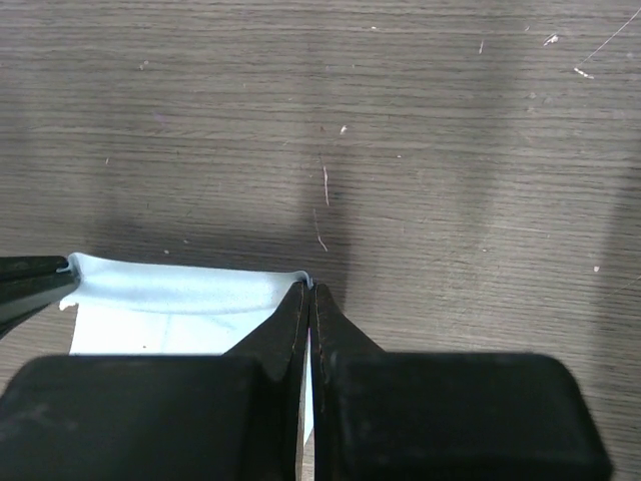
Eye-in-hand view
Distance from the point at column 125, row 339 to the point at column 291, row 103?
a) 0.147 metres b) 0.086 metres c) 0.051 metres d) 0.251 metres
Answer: a
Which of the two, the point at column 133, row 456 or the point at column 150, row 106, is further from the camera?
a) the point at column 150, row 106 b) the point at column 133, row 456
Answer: a
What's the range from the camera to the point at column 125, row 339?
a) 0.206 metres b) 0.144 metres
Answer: a
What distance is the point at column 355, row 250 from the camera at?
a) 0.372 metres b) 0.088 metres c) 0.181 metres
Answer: c
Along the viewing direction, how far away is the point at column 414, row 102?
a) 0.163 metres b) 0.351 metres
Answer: a
